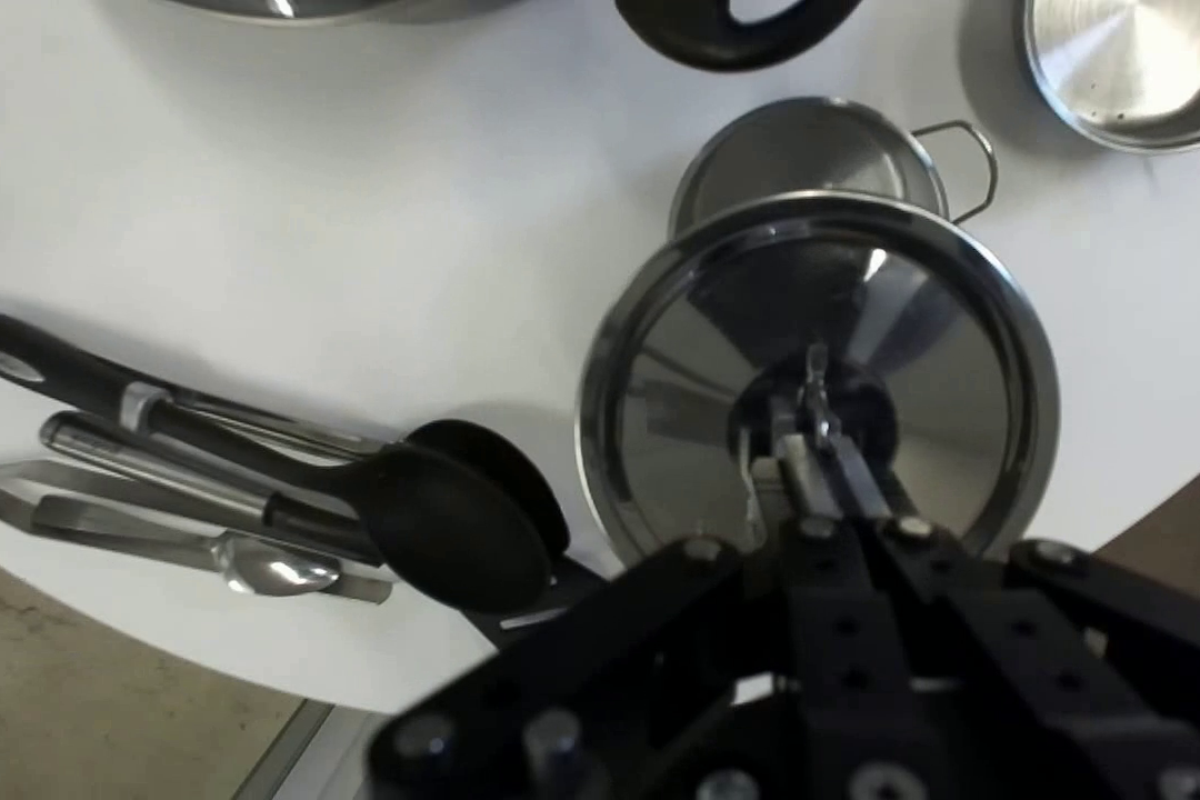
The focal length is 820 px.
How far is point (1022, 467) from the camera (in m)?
0.193
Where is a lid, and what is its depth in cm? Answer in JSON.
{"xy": [838, 270], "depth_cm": 18.6}
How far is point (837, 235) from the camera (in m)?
0.184
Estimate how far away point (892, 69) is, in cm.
32.0
